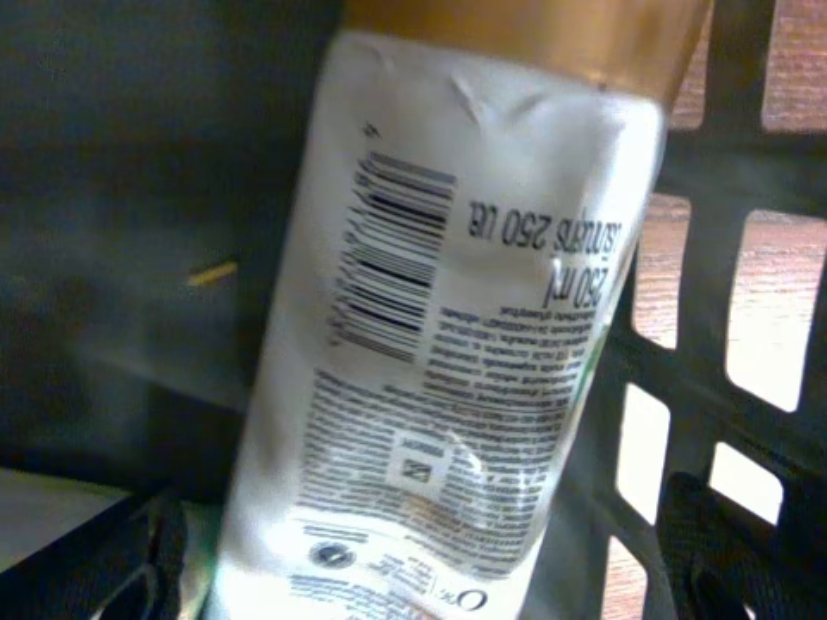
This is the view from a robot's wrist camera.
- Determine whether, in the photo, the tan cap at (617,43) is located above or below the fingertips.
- Above.
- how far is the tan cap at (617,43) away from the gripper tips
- Approx. 7.5 cm.
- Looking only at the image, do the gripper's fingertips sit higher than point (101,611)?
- Yes.
